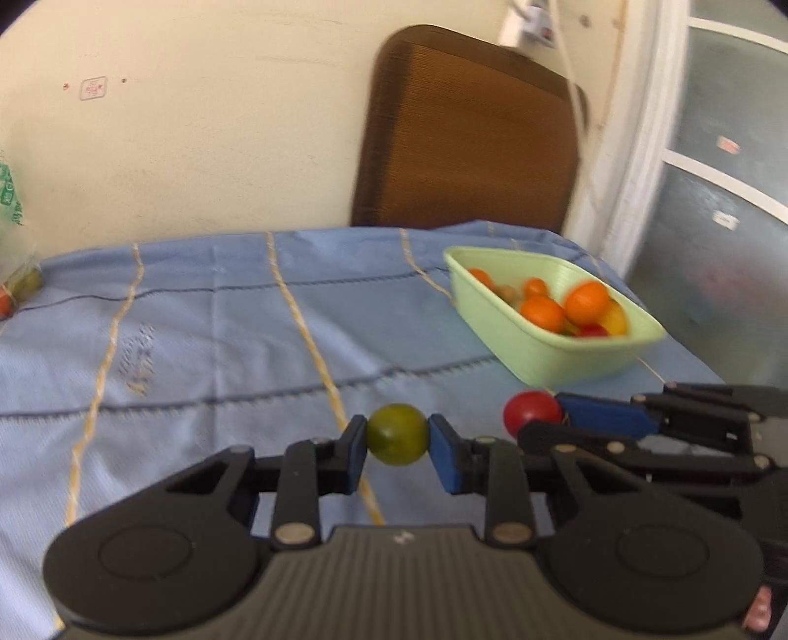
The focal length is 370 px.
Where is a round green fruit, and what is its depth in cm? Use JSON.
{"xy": [397, 434], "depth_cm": 14.2}
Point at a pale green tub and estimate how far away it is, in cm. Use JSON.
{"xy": [551, 345], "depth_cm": 22.3}
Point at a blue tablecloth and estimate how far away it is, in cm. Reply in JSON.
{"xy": [221, 345], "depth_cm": 24.0}
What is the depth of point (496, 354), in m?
0.28
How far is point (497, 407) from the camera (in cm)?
23.5
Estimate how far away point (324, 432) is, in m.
0.20
